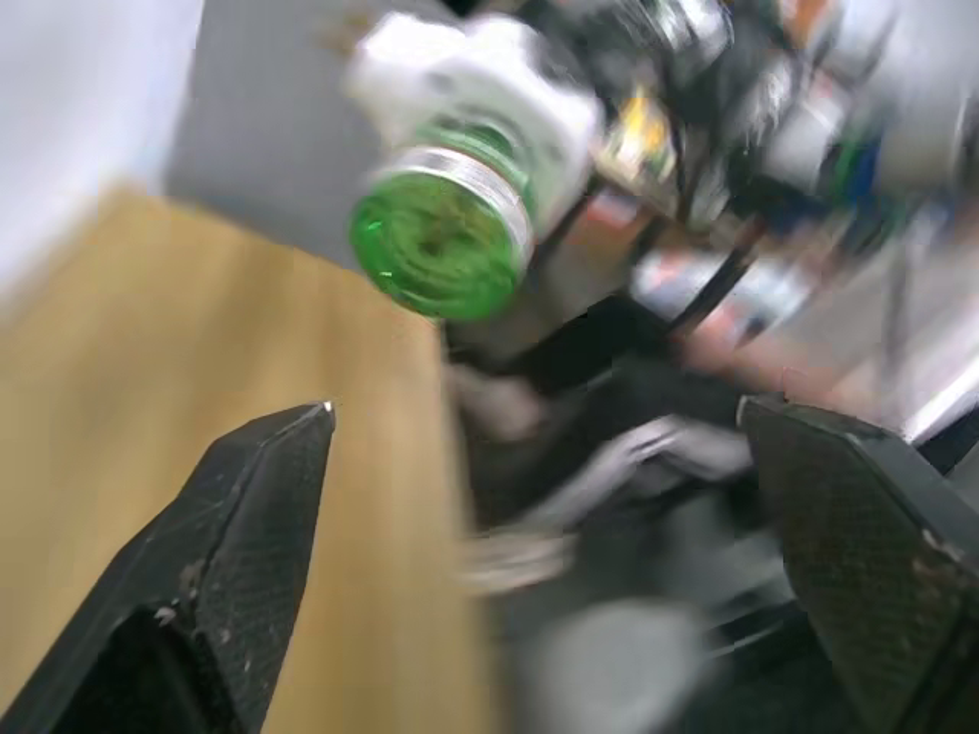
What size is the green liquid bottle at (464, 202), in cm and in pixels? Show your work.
Physical size ≈ 5.1 cm
Opposite edges: (400, 301), (505, 140)
Apparent size = √((505 − 400)² + (301 − 140)²) = 192 px
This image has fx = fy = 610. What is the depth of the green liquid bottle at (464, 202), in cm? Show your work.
Distance from the camera = focal length × physical size ÷ apparent size = 610 × 5.1 ÷ 192 = 16.2 cm
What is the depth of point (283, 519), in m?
0.078
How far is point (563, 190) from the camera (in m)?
0.170
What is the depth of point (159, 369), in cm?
35.6
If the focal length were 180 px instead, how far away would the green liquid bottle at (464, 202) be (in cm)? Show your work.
Distance from the camera = focal length × physical size ÷ apparent size = 180 × 5.1 ÷ 192 = 4.8 cm
